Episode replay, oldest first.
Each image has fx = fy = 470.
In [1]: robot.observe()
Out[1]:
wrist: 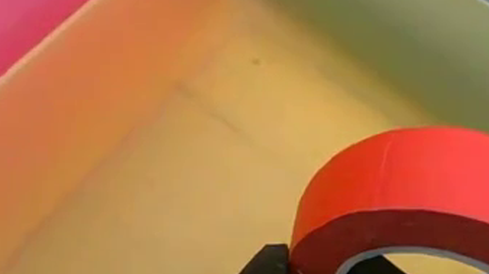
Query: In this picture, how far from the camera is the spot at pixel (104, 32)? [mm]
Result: 154 millimeters
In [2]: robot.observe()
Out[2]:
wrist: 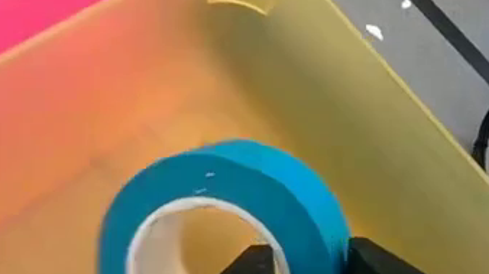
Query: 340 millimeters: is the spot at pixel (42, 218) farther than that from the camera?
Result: no
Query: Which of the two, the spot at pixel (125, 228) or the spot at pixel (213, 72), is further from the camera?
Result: the spot at pixel (213, 72)
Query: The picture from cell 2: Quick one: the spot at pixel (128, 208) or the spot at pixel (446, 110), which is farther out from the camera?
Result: the spot at pixel (446, 110)
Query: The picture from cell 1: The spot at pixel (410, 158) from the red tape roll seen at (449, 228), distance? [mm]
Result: 14 millimeters
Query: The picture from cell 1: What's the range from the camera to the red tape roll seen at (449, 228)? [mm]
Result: 74 millimeters
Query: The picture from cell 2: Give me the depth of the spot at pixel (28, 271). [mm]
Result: 142 millimeters
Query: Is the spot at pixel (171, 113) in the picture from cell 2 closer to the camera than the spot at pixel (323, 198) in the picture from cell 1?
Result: no
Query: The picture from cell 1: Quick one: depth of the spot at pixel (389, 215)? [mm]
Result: 76 millimeters
